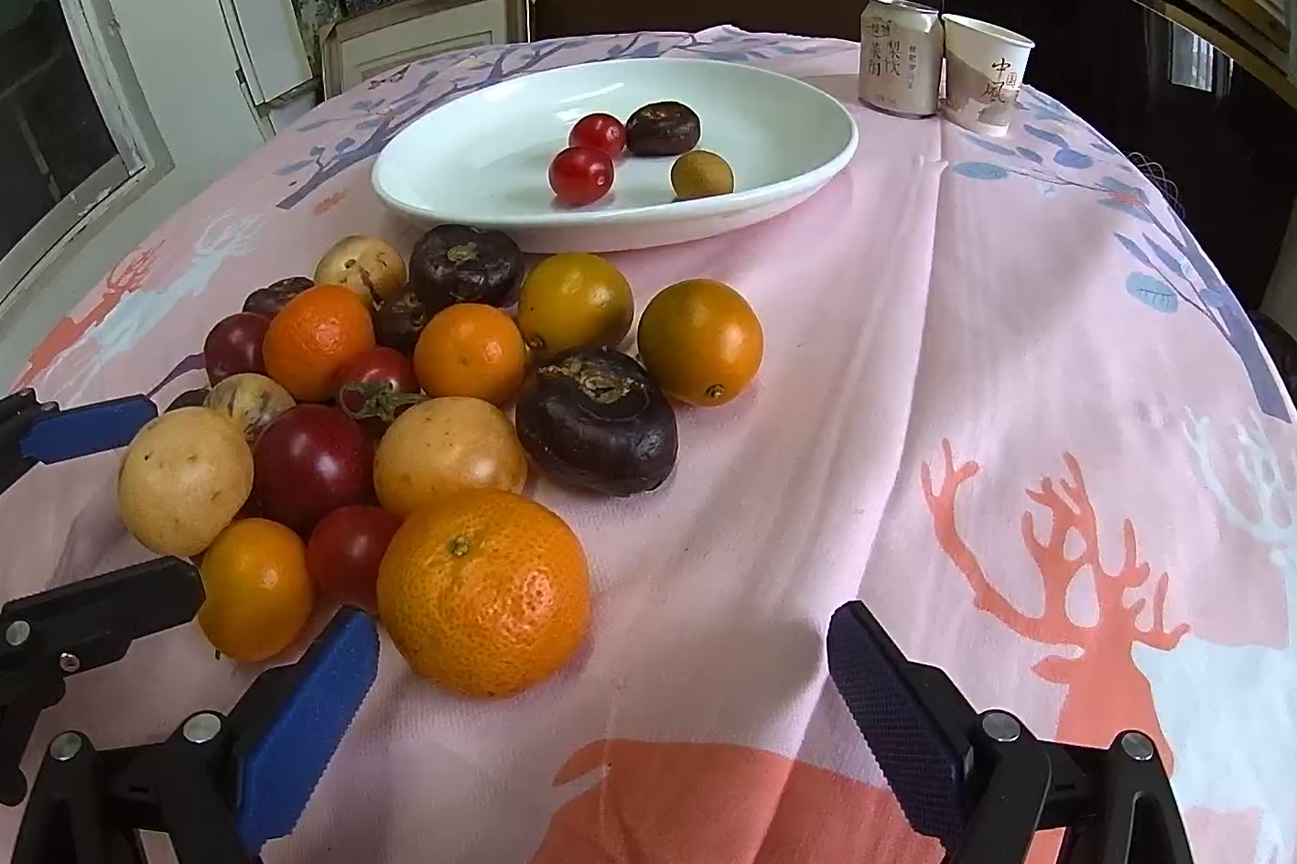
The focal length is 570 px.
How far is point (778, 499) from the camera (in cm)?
14.3
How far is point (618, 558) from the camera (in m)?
0.14
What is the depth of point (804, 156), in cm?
24.4
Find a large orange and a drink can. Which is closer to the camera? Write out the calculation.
Large orange: at (485, 592), depth ≈ 10.3 cm
Drink can: at (902, 57), depth ≈ 28.5 cm
Depths: 10.3 < 28.5
Closer to the camera: large orange
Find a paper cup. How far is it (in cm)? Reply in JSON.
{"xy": [987, 72], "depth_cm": 25.5}
